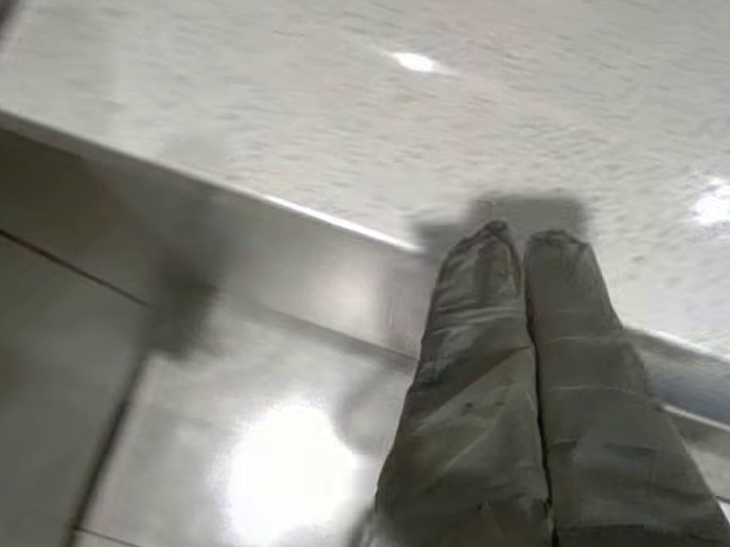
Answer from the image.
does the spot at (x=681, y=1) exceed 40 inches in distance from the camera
No.
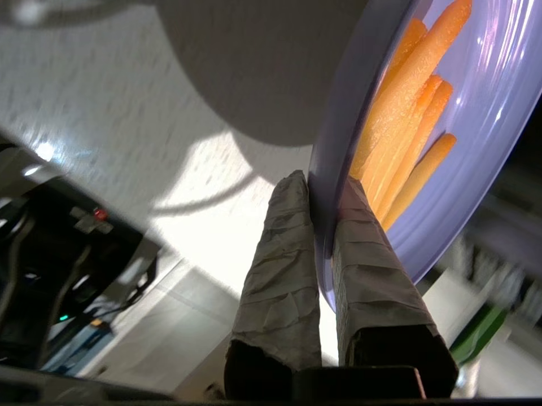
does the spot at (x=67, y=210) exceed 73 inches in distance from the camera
No.
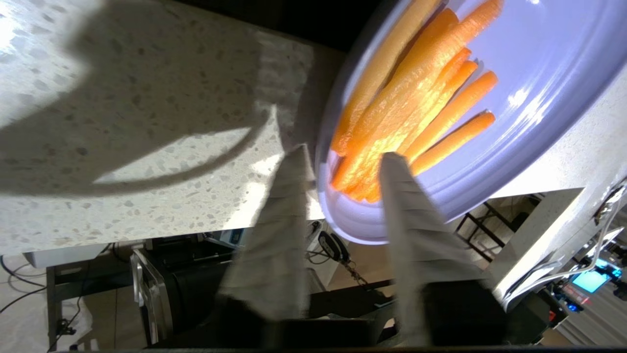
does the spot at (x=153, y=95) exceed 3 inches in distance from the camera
Yes.
